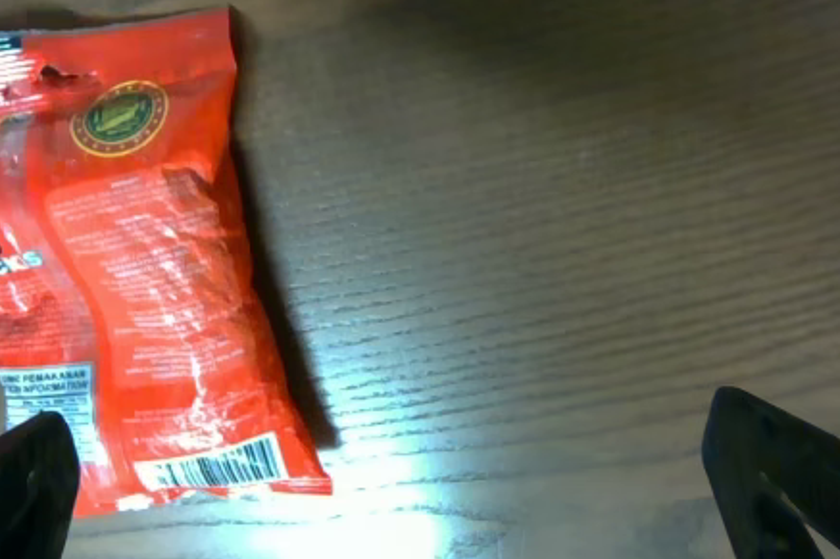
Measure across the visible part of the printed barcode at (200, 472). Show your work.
Physical span ≈ 4.3 cm
Edge pixels: (145, 485), (280, 455)
Span in the image = sqrt((280 - 145)^2 + (485 - 455)^2) = 138 px
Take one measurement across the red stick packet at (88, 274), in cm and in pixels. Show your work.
Physical span ≈ 15.2 cm
Edge pixels: (36, 33), (139, 508)
Span in the image = sqrt((139 - 36)^2 + (508 - 33)^2) = 486 px
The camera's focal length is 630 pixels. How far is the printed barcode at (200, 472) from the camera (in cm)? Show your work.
Depth = focal length * physical span / span in the image = 630 * 4.3 / 138 = 19.6 cm
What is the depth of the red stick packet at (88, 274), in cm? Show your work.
Depth = focal length * physical span / span in the image = 630 * 15.2 / 486 = 19.7 cm
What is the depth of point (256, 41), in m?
0.202
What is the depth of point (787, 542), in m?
0.081
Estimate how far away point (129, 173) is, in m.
0.175
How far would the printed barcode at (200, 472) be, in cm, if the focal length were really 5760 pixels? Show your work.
Depth = focal length * physical span / span in the image = 5760 * 4.3 / 138 = 179.5 cm
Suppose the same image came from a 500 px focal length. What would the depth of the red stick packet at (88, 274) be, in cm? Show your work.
Depth = focal length * physical span / span in the image = 500 * 15.2 / 486 = 15.6 cm
